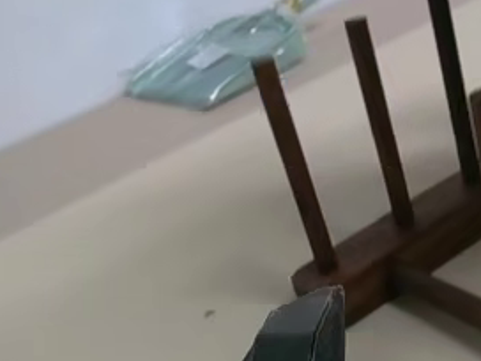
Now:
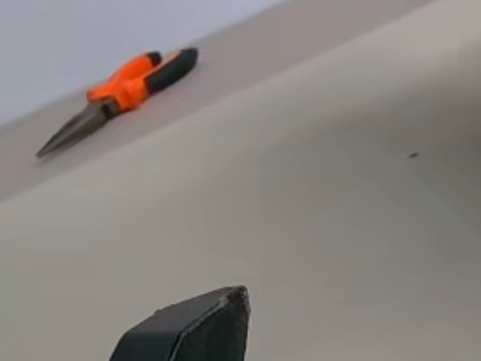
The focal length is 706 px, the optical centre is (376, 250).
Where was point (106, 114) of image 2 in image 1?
out of view
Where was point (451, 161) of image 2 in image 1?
[251, 322]
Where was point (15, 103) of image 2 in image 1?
out of view
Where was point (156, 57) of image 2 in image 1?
out of view
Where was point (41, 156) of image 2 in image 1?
out of view
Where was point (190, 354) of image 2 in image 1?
on the gripper
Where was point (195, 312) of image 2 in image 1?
on the gripper
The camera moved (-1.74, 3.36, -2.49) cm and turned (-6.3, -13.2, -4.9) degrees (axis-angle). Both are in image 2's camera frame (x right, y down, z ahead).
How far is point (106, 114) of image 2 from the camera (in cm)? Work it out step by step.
In image 1: out of view, so can't triangulate
Depth ≈ 51.1 cm
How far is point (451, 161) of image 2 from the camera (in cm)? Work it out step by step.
In image 1: (251, 322)
Lens distortion: small
Without the rotation = (251, 322) rotated by (6.3, 13.2, 4.9) degrees = (413, 240)
Shift in y = 240 - 161 = 79 px
Pixels from centre = 240 - 250 = -10 px
Depth = (focal length * move down - pixels from centre * move ahead) / shift = (706 * 3.36 - (-10) * (-2.49)) / 79 = (2372.16 - 24.9) / 79 = 2347.26 / 79 = 29.7 cm
